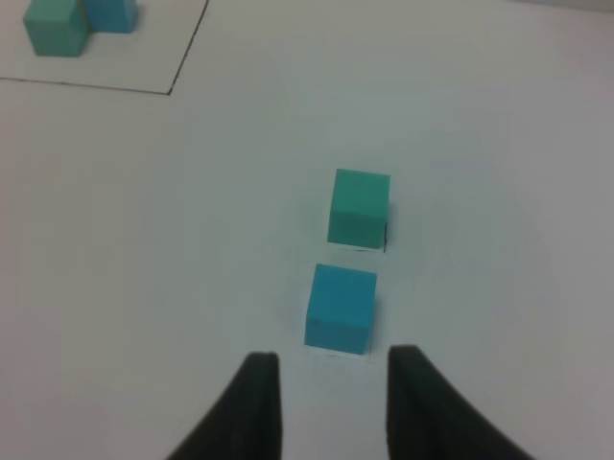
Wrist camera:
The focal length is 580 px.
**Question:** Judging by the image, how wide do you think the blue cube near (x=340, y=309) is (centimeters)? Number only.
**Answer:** 4.1

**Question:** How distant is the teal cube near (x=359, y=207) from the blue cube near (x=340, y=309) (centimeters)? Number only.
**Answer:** 8.4

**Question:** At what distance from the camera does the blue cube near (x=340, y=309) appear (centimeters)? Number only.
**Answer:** 36.3

